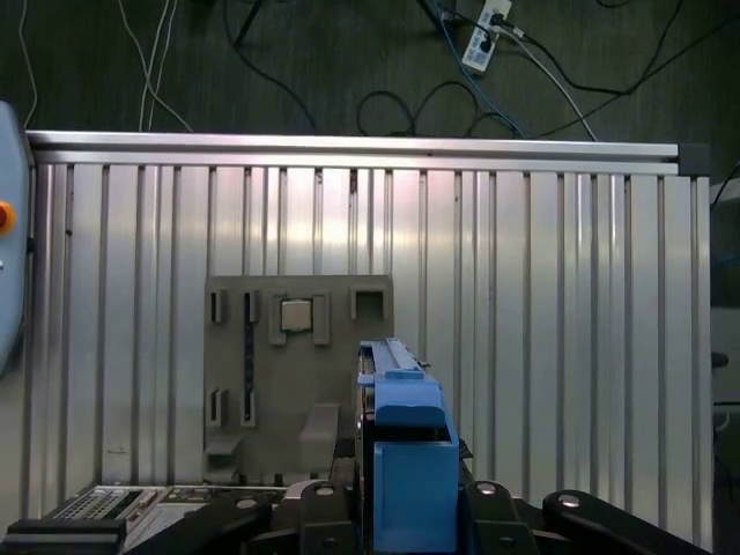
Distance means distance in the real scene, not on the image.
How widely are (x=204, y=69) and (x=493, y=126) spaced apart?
2.918 feet

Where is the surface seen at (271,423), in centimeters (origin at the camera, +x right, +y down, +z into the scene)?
(-10.6, 15.5, 50.5)

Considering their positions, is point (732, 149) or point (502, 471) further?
point (732, 149)

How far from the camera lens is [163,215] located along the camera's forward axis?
516 millimetres

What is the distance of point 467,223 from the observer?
52.6 centimetres

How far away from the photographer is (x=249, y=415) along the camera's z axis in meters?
0.49

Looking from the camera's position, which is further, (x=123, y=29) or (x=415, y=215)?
(x=123, y=29)

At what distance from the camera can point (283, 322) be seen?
0.50 m

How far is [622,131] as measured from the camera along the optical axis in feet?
4.61

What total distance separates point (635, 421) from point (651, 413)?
0.02 meters

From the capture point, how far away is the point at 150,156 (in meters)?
0.52

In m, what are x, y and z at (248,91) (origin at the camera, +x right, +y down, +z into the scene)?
(-0.358, -0.573, 1.370)

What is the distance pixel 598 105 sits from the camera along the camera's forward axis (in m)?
1.41

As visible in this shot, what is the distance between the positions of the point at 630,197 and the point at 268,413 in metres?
0.48

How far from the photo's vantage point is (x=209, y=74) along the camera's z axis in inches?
53.92

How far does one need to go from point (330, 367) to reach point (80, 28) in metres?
1.47

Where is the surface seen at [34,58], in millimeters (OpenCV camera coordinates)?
(-1003, -676, 1367)

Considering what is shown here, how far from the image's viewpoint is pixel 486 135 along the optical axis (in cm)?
139.0

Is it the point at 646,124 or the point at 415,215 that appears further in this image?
the point at 646,124

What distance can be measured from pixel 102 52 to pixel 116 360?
4.169ft

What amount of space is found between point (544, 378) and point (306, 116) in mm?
1114
